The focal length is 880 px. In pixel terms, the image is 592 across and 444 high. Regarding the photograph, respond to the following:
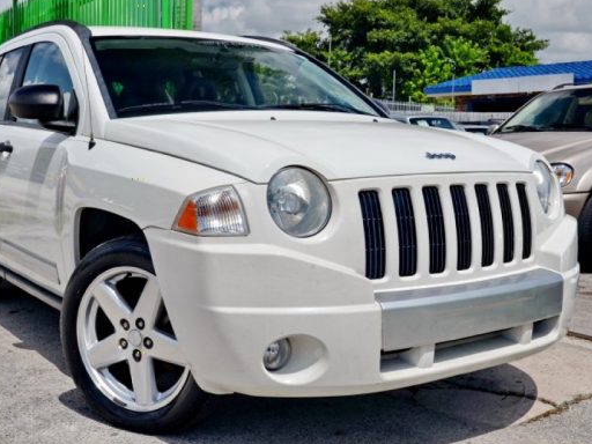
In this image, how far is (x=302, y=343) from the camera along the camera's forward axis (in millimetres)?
3128

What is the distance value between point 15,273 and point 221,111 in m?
1.62

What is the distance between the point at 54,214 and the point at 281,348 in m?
1.51

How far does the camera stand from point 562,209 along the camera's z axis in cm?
401

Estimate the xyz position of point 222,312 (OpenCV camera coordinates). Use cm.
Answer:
(-25, 31, 301)

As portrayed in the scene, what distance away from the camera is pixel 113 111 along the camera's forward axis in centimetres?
399

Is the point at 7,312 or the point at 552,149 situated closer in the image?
the point at 7,312

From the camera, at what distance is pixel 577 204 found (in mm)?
7289

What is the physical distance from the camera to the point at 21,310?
578cm

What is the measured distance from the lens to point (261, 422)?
3.70 m

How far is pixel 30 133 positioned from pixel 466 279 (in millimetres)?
2459

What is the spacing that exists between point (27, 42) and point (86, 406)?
238 cm

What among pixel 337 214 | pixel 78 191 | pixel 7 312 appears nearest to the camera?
pixel 337 214

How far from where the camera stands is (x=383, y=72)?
2455 inches

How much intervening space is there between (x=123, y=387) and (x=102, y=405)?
0.36 feet

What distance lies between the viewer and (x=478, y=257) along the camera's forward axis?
138 inches

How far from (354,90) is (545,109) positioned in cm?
422

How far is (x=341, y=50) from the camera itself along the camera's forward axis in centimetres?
6553

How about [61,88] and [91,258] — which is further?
[61,88]

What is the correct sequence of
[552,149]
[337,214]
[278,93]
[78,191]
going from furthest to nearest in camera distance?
[552,149]
[278,93]
[78,191]
[337,214]

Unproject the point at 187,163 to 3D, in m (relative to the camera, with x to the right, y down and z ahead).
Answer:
(-0.40, -0.22, 3.28)

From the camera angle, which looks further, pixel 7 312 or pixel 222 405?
pixel 7 312

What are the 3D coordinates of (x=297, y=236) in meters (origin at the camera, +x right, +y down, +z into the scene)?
(0.01, 0.05, 3.10)
